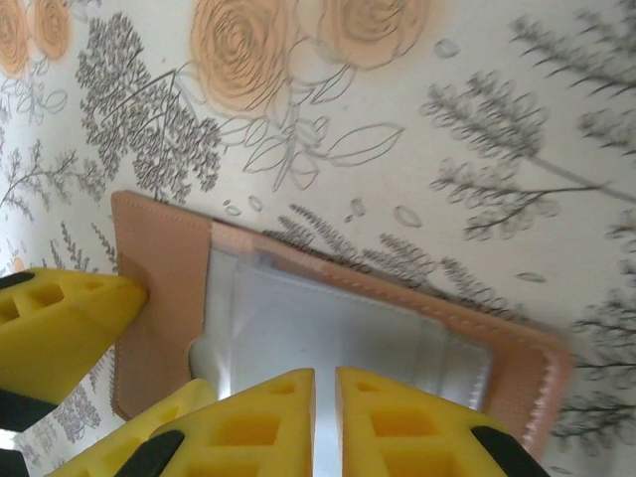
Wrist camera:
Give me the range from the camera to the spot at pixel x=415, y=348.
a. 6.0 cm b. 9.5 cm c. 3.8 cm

b.

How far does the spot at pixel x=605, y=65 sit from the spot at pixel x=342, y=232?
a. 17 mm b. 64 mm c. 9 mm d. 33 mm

b.

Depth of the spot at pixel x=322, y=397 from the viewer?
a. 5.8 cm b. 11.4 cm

b.

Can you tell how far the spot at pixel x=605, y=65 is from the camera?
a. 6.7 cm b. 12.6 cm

a.

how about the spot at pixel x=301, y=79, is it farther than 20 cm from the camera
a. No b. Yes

a.

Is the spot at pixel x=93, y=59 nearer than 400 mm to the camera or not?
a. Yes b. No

a.

